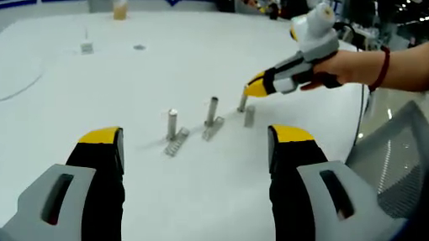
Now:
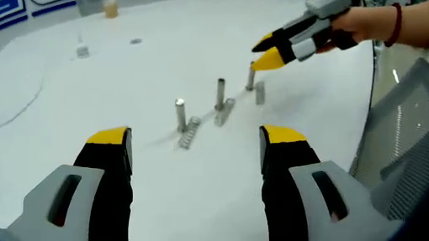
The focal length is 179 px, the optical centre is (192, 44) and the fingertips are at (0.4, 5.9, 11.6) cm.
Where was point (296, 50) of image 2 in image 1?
[277, 85]
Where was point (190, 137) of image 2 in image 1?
[177, 146]
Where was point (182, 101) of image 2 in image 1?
[175, 111]
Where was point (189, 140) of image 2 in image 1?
[176, 148]
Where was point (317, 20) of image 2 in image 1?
[302, 62]
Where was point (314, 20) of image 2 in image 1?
[300, 62]
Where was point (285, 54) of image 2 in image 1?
[268, 86]
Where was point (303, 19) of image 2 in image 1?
[292, 60]
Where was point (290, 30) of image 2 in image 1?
[280, 69]
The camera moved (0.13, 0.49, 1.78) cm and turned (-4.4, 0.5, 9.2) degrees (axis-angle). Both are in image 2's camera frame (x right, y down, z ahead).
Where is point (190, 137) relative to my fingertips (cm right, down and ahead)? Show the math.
In image 1: (177, 146)
Lens distortion: too large to triangulate
Estimated depth ≈ 22.8 cm
Right of the camera ≈ -0.3 cm
Down from the camera ≈ 13.1 cm
Offset = (right, down, depth) - fingertips = (-0.3, 13.1, 22.8) - (0.4, 5.9, 11.6) = (-0.7, 7.2, 11.2) cm
Between the fingers? no
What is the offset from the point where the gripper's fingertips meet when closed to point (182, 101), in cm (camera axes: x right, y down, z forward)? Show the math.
In image 1: (175, 111)
Lens distortion: small
Without the rotation = (175, 111) rotated by (4.4, -0.5, -9.2) degrees = (183, 98)
Disparity in y = 98 - 101 = -3 px, too small to triangulate
Estimated depth ≈ 22.1 cm
Right of the camera ≈ -1.4 cm
Down from the camera ≈ 7.3 cm
Offset = (right, down, depth) - fingertips = (-1.4, 7.3, 22.1) - (0.4, 5.9, 11.6) = (-1.8, 1.4, 10.5) cm
Between the fingers? no
